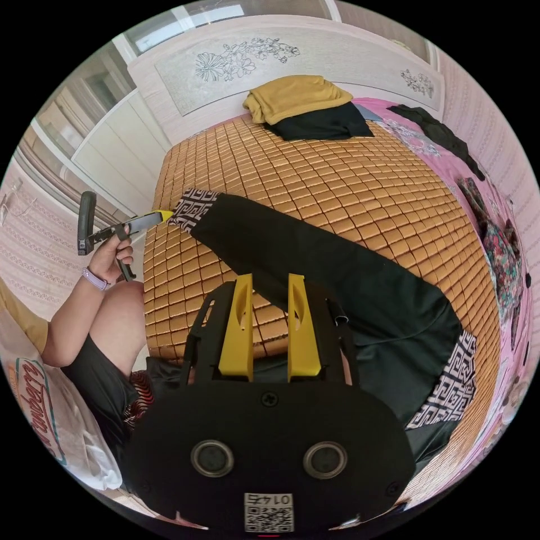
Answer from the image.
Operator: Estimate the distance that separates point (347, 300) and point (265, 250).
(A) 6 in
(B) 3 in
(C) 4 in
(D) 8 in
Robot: (A)
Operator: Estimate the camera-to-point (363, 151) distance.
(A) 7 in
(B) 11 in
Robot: (B)
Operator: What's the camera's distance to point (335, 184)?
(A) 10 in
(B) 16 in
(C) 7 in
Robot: (A)
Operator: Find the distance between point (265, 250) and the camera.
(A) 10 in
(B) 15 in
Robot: (A)
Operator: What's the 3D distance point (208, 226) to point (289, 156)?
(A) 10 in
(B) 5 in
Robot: (A)
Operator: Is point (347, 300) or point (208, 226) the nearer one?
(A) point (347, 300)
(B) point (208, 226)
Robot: (A)
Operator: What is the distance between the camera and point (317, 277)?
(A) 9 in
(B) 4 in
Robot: (A)
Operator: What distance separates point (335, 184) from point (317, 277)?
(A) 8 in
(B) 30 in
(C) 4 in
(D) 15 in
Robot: (A)
